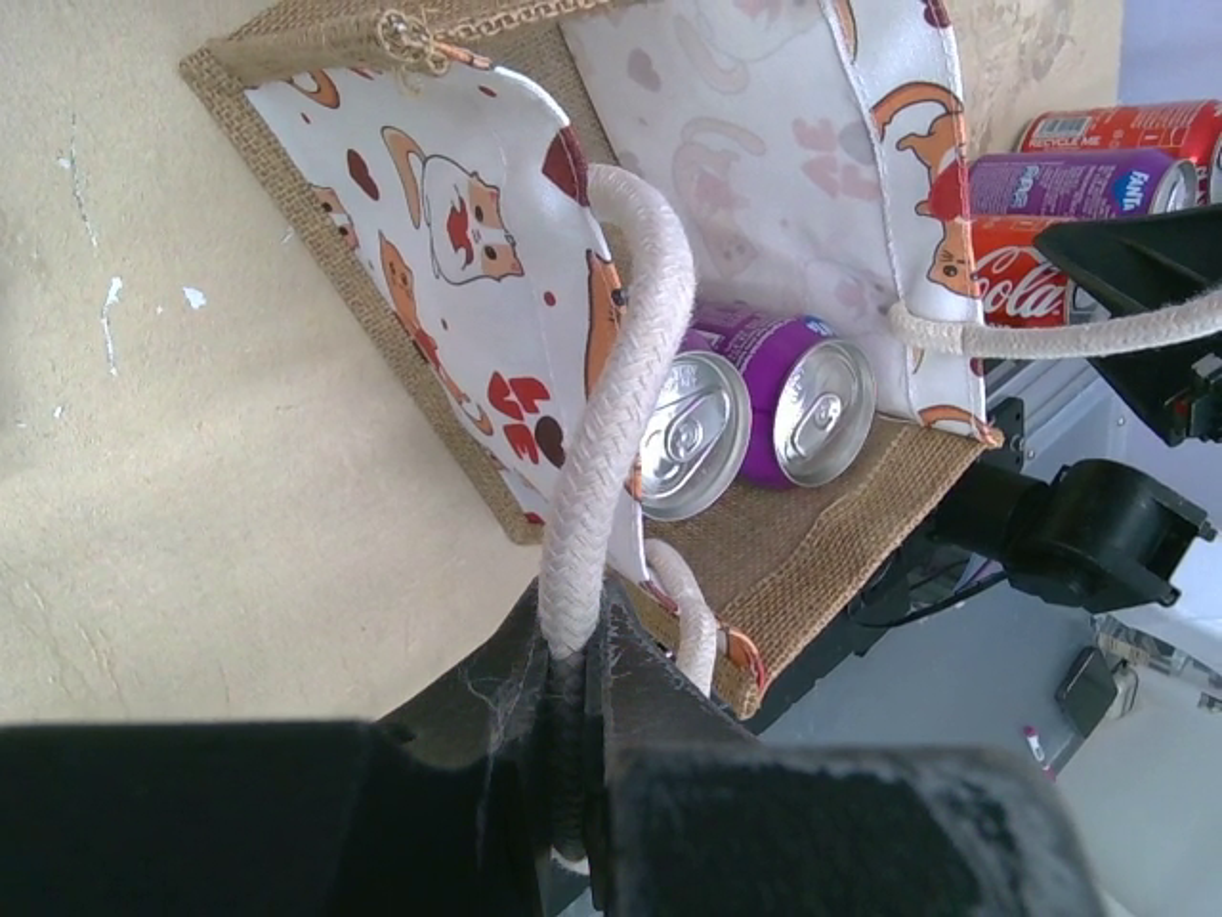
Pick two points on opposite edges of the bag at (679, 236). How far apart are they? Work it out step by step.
Real size ≈ 21.6 cm
Edge pixels: (426, 416), (952, 44)
Apparent size = √((952 - 426)² + (416 - 44)²) = 644 px
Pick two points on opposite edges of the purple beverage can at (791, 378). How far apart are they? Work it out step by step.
Real size ≈ 6.3 cm
Edge pixels: (771, 316), (826, 481)
Apparent size = √((826 - 771)² + (481 - 316)²) = 174 px
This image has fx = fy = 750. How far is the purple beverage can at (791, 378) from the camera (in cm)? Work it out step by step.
Depth = focal length × real size / apparent size = 750 × 6.3 / 174 = 27.2 cm
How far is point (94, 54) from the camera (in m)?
0.209
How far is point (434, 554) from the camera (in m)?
0.320
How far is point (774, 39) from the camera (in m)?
0.216
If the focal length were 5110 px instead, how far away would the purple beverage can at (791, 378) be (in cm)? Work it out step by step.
Depth = focal length × real size / apparent size = 5110 × 6.3 / 174 = 185.0 cm
